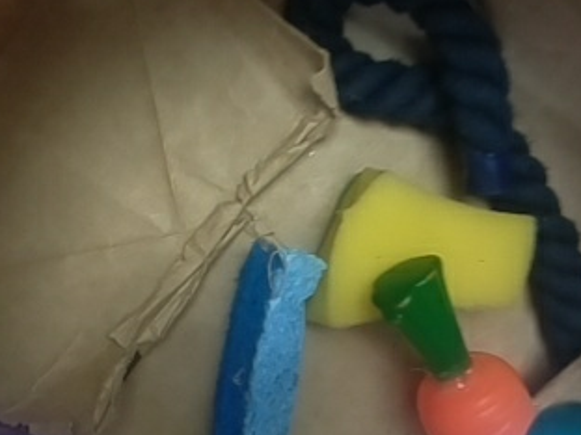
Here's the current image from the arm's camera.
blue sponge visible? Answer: yes
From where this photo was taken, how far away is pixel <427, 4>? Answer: 165mm
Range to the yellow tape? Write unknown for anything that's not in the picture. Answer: unknown
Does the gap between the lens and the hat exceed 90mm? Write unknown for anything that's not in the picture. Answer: unknown
